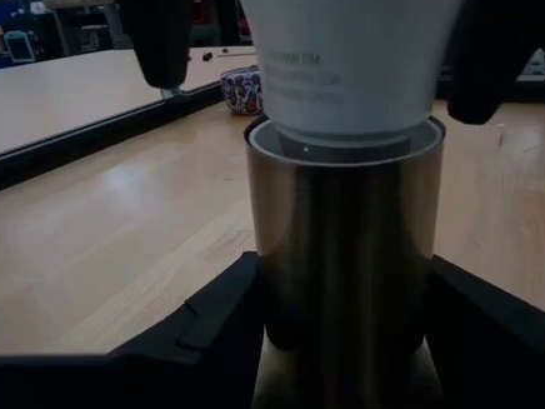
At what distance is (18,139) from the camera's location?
0.39 m

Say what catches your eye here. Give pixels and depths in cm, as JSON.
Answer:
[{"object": "brass-coloured socket", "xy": [340, 262], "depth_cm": 8.0}, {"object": "white lightbulb", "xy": [340, 49], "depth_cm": 6.5}]

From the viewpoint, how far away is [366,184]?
72 millimetres

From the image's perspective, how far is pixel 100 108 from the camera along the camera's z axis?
1.564ft

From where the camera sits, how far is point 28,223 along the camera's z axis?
23.8cm

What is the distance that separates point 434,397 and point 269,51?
0.09 m

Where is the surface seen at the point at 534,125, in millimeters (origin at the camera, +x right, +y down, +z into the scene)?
(201, -60, 292)

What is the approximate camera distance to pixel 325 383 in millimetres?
93

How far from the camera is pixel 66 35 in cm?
367.6

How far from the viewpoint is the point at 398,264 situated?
82 mm

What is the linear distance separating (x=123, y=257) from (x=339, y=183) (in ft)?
0.49

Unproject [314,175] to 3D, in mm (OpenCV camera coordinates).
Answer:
(8, -5, 73)

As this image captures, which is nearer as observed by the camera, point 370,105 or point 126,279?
point 370,105

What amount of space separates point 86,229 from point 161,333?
0.18m

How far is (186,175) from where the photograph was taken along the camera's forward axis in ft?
0.91

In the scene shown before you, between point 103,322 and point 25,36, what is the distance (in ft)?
13.40

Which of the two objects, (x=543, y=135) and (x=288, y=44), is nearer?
(x=288, y=44)
